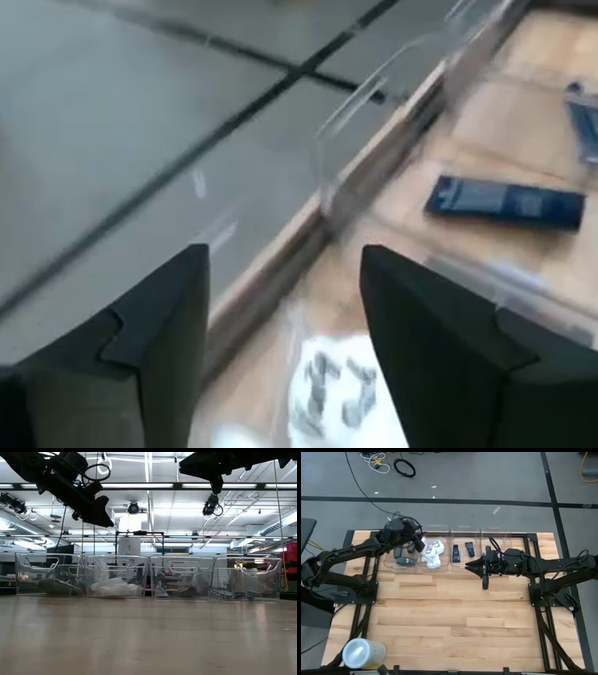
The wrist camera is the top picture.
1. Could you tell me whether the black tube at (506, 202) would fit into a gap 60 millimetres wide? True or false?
true
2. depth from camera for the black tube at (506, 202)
14.3 inches.
